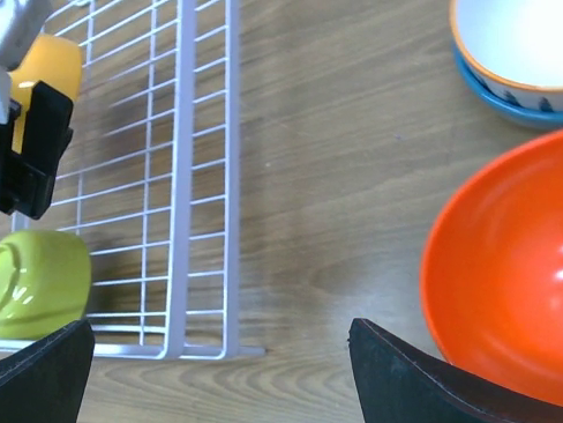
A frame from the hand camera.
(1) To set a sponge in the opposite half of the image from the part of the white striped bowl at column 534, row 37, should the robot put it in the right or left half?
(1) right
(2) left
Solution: 2
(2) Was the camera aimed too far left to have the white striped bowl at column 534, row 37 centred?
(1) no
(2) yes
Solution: 2
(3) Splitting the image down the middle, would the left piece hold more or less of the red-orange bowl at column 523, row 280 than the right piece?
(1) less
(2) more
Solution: 1
